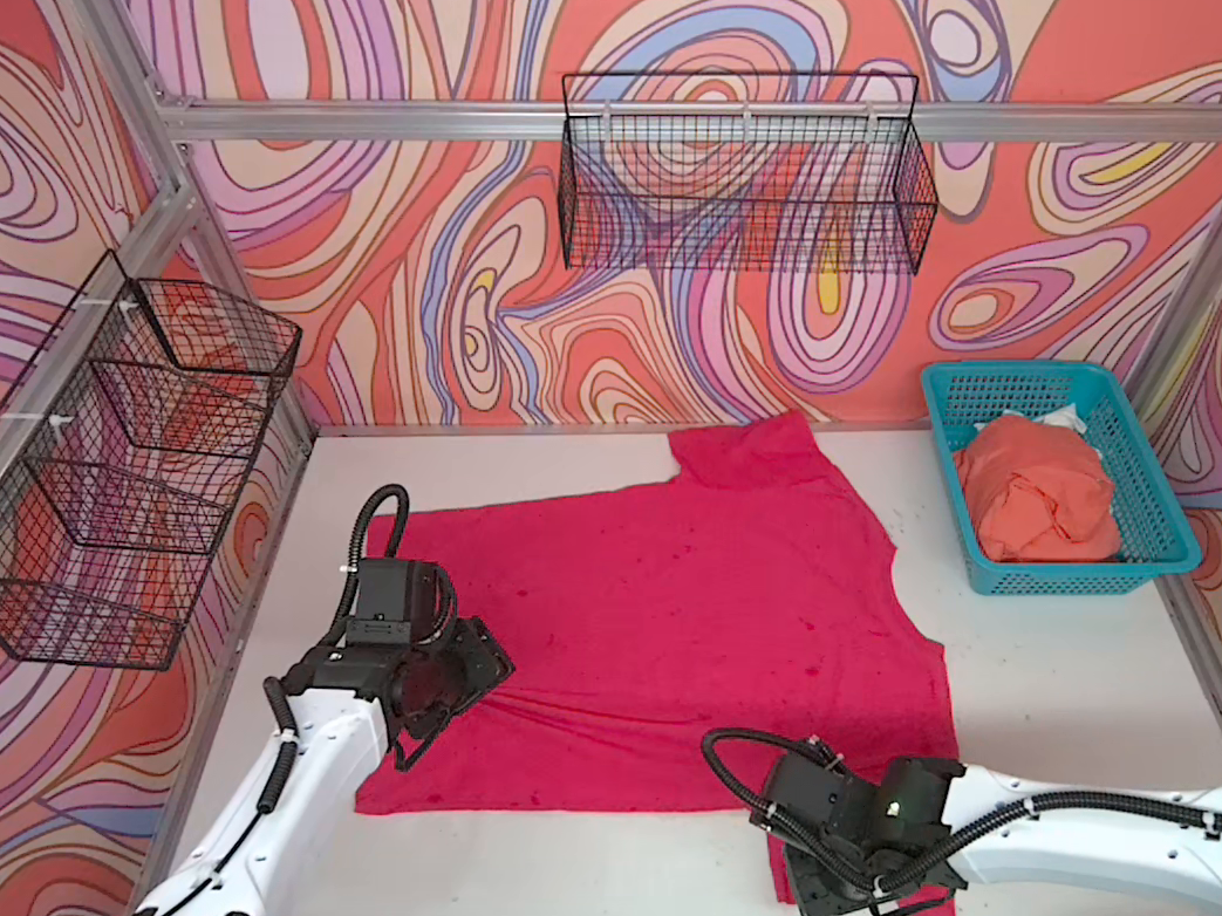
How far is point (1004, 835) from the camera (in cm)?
53.0
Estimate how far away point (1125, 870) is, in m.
0.487
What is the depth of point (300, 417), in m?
1.230
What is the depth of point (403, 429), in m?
1.282
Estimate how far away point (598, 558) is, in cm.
109.7
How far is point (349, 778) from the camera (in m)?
0.546
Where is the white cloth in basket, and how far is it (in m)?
(1072, 424), 1.201 m
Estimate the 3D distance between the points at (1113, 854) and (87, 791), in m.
0.875
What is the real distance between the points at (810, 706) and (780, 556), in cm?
21.8
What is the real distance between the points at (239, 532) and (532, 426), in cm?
41.8
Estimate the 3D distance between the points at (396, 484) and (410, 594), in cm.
10.2
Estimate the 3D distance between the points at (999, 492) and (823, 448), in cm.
25.3
